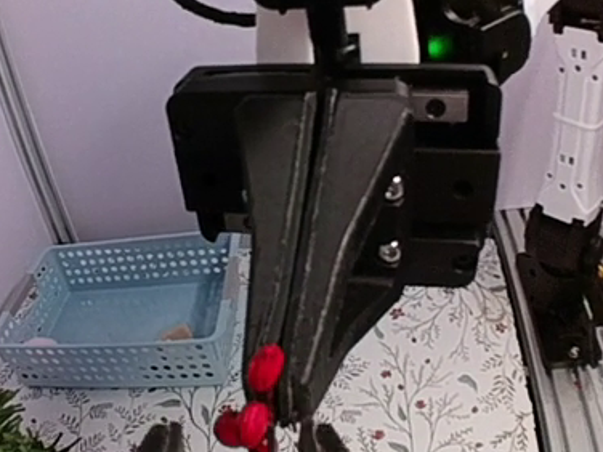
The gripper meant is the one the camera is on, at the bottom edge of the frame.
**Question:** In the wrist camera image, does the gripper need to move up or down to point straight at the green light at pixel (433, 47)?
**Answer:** up

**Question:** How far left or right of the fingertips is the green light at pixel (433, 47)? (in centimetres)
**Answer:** right: 9.1 cm

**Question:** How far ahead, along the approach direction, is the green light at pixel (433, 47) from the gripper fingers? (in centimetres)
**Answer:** 18.3 cm

